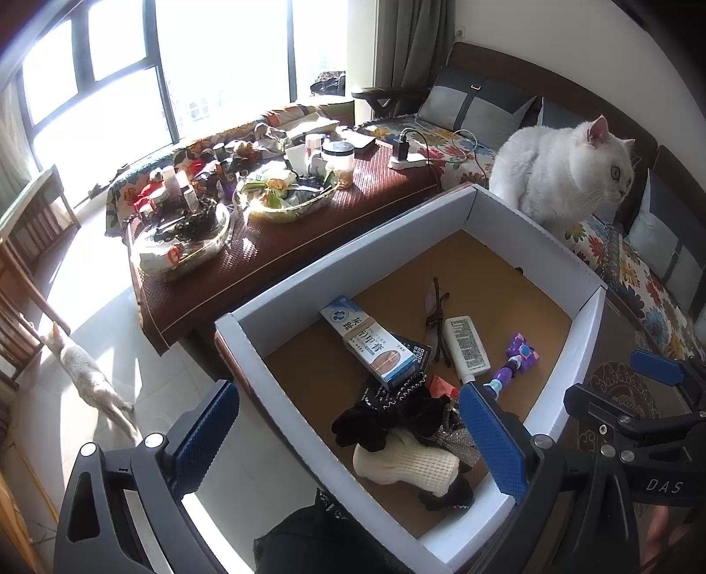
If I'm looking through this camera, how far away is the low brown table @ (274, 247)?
The camera is 57.1 cm from the low brown table @ (274, 247).
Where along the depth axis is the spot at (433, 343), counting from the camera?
Estimated at 34.5 cm.
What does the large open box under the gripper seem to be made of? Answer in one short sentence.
It seems to be made of cardboard.
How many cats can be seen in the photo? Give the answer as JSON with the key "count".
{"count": 2}
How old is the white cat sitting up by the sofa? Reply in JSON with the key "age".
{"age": "can't tell from the photo"}
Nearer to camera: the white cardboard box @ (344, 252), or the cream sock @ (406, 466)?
The cream sock is closer.
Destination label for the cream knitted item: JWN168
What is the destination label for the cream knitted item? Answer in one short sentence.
The destination label is JWN168.
